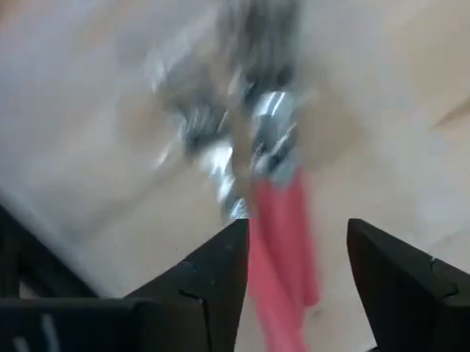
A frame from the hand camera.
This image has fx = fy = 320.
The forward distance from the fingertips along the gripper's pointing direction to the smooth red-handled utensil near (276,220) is 3.0 in.
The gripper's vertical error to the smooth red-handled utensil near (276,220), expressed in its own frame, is 1.3 in down.
